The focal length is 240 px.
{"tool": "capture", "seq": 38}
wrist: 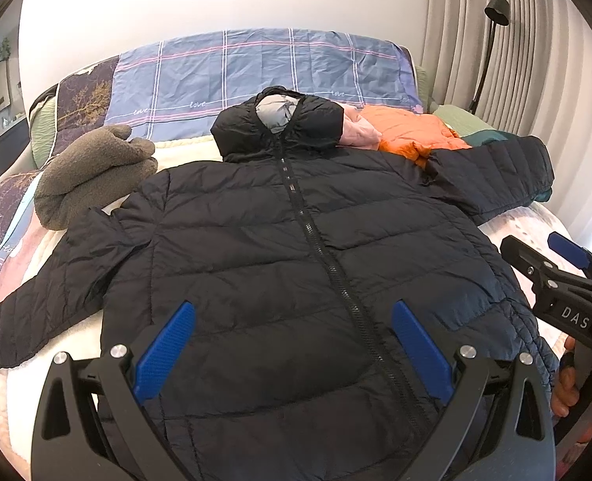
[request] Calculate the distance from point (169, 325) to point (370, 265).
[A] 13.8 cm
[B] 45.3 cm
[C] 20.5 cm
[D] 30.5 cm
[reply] C
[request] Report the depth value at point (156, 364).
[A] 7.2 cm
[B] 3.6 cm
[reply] A
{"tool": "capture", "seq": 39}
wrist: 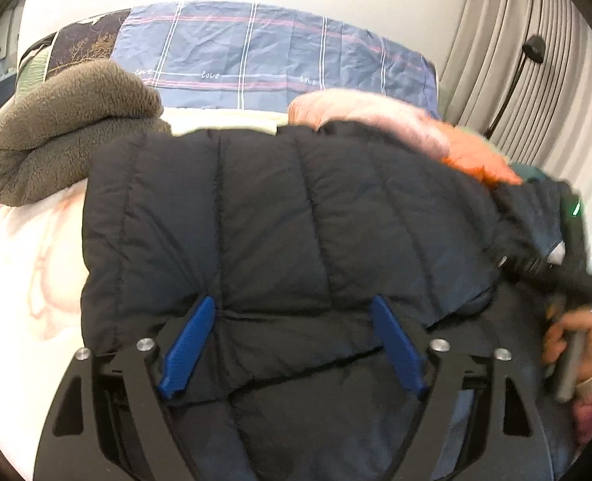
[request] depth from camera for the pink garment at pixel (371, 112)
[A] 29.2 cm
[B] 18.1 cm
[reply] A
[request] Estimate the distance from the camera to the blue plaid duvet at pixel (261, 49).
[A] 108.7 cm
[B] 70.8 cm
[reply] B
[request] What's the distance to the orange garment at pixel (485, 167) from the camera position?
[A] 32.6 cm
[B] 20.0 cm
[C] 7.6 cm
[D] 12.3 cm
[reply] A
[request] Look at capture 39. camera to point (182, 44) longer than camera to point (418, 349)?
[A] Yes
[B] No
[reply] A
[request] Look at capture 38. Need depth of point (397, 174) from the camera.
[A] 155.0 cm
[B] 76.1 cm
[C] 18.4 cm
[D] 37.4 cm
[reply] D
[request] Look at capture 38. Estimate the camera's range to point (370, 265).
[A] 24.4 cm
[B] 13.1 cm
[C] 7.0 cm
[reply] A
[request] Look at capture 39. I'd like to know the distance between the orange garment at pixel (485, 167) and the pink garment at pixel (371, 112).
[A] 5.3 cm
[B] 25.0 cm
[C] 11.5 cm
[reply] B
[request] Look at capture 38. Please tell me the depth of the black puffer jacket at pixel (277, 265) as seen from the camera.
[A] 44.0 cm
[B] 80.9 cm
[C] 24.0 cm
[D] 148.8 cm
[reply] C
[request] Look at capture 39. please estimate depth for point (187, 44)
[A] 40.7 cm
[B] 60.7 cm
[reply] B
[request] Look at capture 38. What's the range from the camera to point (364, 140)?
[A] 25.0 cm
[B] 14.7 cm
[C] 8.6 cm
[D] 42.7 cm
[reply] D
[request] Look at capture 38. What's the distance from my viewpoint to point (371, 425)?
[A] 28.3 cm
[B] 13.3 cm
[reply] B
